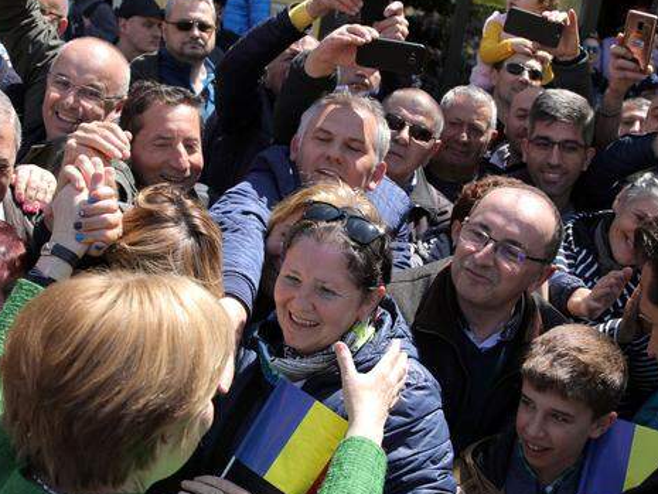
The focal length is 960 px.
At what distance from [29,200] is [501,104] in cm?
310

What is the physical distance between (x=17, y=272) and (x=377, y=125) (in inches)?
61.8

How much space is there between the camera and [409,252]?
145 inches

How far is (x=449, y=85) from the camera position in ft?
27.5

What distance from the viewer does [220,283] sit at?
249 cm

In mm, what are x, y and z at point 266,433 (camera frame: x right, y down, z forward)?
(-147, 441, 2260)

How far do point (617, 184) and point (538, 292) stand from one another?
1223 mm

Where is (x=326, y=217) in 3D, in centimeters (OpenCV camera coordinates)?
(-1, -8, 255)

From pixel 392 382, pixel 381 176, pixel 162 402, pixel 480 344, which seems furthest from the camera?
pixel 381 176

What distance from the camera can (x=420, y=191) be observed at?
425 cm

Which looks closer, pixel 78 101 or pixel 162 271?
pixel 162 271

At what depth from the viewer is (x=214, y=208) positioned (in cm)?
316

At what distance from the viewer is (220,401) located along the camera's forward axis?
2350 mm

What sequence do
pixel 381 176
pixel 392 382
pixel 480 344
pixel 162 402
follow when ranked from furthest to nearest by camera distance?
pixel 381 176
pixel 480 344
pixel 392 382
pixel 162 402

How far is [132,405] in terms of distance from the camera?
4.67 feet

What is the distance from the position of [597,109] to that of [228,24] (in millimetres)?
3673

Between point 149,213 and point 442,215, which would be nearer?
point 149,213

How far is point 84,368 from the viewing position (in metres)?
1.43

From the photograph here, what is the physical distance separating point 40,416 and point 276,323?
4.04 ft

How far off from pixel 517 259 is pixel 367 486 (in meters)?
1.53

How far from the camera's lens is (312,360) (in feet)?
7.80

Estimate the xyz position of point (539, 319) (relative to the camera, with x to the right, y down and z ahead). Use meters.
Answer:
(0.68, 0.23, 3.15)

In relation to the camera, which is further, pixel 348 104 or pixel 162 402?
pixel 348 104
